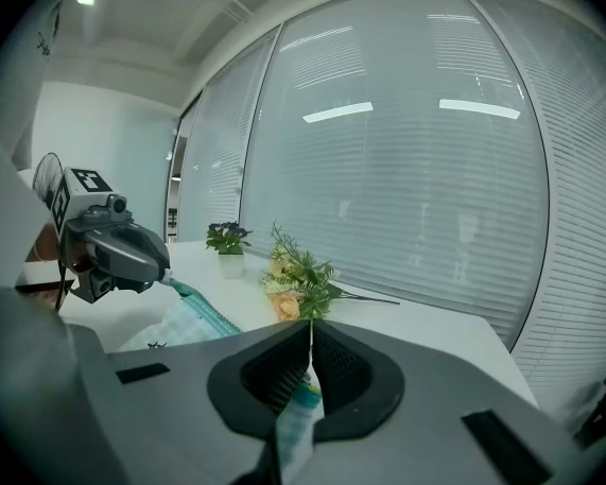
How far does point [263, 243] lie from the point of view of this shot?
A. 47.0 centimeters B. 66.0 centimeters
B.

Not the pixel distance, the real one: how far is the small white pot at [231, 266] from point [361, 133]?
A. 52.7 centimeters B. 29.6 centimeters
A.

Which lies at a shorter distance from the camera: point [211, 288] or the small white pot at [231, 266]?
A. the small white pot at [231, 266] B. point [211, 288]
B.

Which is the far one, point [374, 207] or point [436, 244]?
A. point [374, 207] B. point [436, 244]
A.

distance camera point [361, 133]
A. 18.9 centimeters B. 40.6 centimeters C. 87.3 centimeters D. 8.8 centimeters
B.

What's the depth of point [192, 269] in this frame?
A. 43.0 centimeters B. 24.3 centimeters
A.

